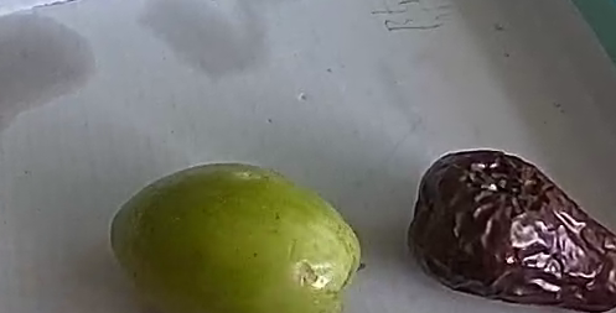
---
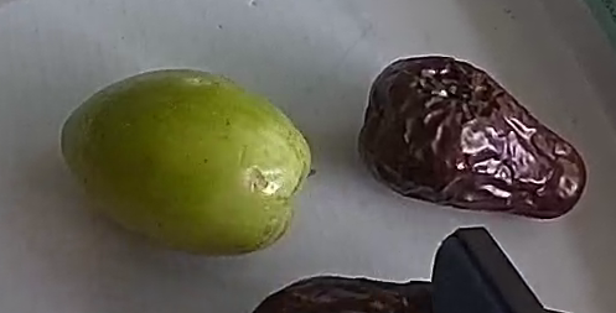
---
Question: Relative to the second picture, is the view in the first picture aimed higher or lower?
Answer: higher

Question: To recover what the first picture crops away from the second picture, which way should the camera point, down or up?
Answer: down

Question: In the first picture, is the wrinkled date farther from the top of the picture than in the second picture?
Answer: yes

